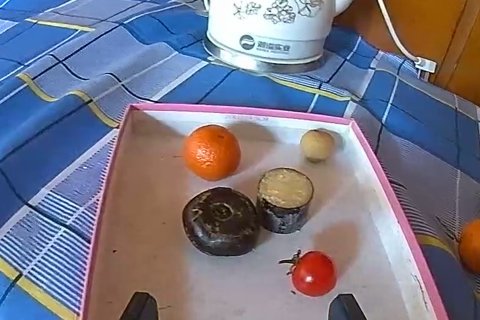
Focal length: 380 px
Q: From the pink-edged white tray located at (359,230) to the dark round fruit located at (222,220): what is the 3D move in camera-relative left/right, up/down and forward/back?
A. 94 mm to the right / 10 mm up / 41 mm back B. 94 mm to the left / 10 mm up / 41 mm back
A: B. 94 mm to the left / 10 mm up / 41 mm back
Q: With the dark round fruit located at (222,220) as the fixed target, is the small tan fruit located at (317,145) moved down or up in the image?
A. down B. up
A: A. down
Q: In camera terms, the target is the cherry tomato located at (312,274): what left/right, up/down and forward/back move should the dark round fruit located at (222,220) make to get there?
A. 50 mm to the right / 29 mm down / 14 mm back B. 50 mm to the left / 29 mm down / 14 mm back C. 50 mm to the right / 29 mm up / 14 mm back D. 50 mm to the left / 29 mm up / 14 mm back
A: A. 50 mm to the right / 29 mm down / 14 mm back
Q: For the dark round fruit located at (222,220) to end up at the small tan fruit located at (317,145), does it shift right or left?
A. right B. left
A: A. right
